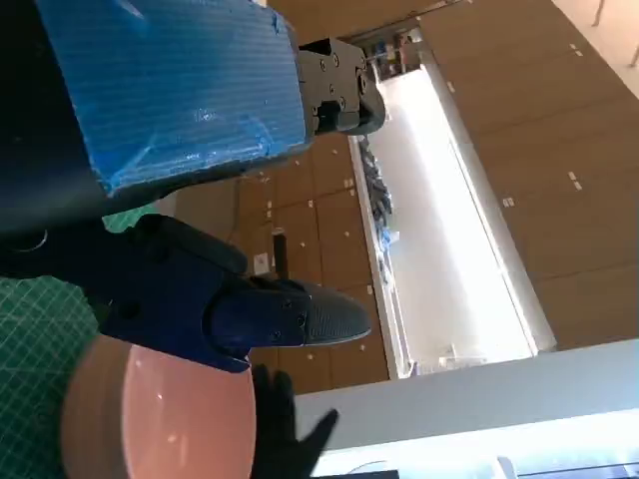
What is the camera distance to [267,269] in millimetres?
2051

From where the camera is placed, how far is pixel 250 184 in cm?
267.2

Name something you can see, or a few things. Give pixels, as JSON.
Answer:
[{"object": "bowl", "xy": [151, 419]}]

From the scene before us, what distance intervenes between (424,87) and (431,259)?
1.478 m

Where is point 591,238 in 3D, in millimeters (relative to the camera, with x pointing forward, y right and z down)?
(1764, 1244, -18)

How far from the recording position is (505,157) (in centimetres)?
214.9

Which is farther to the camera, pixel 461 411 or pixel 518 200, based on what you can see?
pixel 518 200

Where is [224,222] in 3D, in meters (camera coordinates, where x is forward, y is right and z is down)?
(2.421, -0.581, -0.124)

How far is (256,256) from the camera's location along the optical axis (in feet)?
6.982

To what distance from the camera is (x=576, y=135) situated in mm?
2083

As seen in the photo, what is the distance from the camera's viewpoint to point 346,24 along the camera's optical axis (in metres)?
3.267

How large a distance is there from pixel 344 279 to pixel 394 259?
0.403m

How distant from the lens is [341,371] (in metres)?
1.812

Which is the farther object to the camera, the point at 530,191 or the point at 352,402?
the point at 530,191

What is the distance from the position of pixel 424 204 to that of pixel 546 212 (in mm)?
708

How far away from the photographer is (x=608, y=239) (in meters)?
1.737

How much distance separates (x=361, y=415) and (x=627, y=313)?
1.266m
